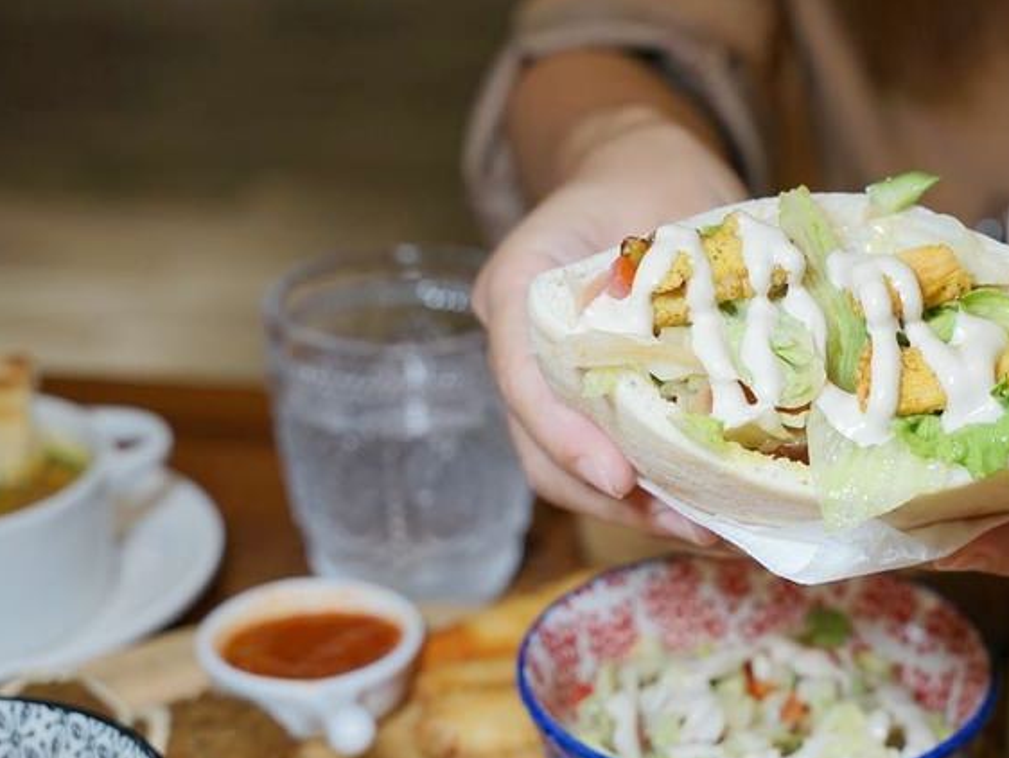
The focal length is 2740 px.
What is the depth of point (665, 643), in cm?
78.3
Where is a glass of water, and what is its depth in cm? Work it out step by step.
Pixel: (395, 423)
Endpoints: (347, 257), (446, 600)
Size in pixels = sqrt((446 - 347)^2 + (600 - 257)^2) = 357 px
True size ≈ 11.7 cm
Distance = focal length * true size / size in pixels = 2740 * 11.7 / 357 = 89.8 cm
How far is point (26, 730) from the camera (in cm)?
69.9
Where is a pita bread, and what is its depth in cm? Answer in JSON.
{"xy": [787, 482], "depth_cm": 62.5}
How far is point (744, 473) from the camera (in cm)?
62.5
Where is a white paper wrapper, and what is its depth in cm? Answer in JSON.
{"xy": [835, 548], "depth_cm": 63.7}
